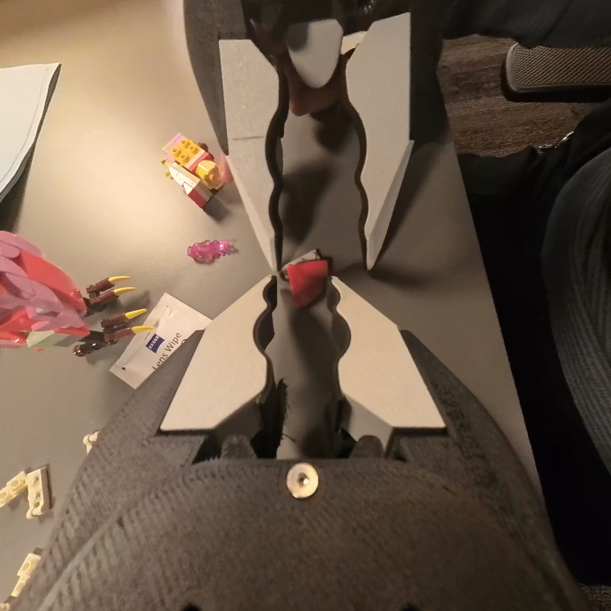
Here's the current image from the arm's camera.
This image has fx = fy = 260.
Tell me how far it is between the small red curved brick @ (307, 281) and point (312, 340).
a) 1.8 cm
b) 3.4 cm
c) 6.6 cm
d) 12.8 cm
b) 3.4 cm

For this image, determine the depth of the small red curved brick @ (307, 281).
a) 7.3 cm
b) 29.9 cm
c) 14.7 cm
c) 14.7 cm

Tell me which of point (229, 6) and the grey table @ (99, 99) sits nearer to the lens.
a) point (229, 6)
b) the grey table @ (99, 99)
a) point (229, 6)

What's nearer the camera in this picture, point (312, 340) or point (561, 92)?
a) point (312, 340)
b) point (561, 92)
a) point (312, 340)

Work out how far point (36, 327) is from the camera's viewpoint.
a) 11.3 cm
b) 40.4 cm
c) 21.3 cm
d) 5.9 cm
a) 11.3 cm

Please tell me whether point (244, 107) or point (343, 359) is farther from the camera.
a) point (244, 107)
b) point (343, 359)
a) point (244, 107)

